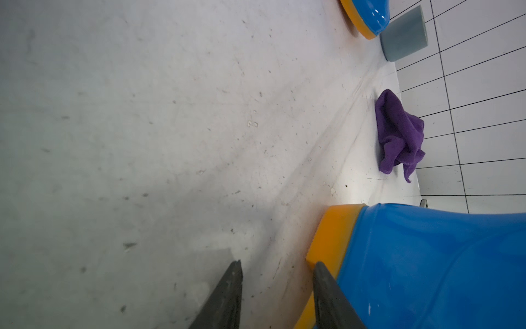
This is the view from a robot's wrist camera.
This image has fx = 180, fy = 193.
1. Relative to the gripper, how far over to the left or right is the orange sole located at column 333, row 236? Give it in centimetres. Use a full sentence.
To be in line with the orange sole located at column 333, row 236, the fingertips should slide 4.5cm to the right.
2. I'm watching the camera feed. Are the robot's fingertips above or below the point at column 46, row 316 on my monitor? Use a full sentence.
The robot's fingertips appear above the point at column 46, row 316 in the frame.
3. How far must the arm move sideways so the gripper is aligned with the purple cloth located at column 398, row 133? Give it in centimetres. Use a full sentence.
Taken left-right from the claw, the purple cloth located at column 398, row 133 is located 20.9cm to the right.
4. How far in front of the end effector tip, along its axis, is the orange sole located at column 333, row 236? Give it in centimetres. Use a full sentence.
The approach depth from the fingertips to the orange sole located at column 333, row 236 is about 3.1cm.
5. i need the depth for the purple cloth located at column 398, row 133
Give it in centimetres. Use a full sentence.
Looking through the camera, the purple cloth located at column 398, row 133 is about 29.4cm away.
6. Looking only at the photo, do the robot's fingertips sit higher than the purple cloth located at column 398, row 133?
No.
